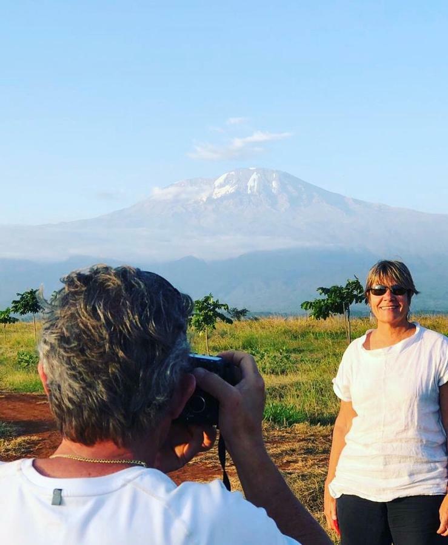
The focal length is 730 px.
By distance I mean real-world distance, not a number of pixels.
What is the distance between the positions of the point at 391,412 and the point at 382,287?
0.55 m

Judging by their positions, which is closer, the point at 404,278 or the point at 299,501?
the point at 299,501

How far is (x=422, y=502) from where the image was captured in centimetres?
290

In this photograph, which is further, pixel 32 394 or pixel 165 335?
pixel 32 394

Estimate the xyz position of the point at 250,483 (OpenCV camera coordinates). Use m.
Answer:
(0.05, 0.43, 1.48)

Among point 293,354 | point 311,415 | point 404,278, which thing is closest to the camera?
point 404,278

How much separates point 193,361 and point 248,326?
20.0m

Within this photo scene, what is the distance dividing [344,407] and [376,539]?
1.87ft

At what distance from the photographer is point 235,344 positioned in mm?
16797

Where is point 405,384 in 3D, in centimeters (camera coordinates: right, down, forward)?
(75, 46, 301)

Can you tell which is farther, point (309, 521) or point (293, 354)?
point (293, 354)

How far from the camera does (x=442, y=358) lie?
118 inches

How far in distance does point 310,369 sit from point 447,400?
9316mm

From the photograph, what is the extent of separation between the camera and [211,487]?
3.96 ft

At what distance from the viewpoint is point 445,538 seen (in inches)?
114

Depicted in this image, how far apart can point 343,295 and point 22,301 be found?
11081 mm

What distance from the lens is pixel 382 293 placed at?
10.5 feet

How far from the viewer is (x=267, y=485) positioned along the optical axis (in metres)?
1.47

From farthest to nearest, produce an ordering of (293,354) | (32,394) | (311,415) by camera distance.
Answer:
(293,354) → (32,394) → (311,415)

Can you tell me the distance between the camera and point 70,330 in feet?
4.26

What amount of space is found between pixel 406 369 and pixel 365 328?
17.5 m

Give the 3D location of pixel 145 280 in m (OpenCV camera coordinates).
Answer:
(-0.15, 0.01, 1.36)

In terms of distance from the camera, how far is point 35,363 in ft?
47.8
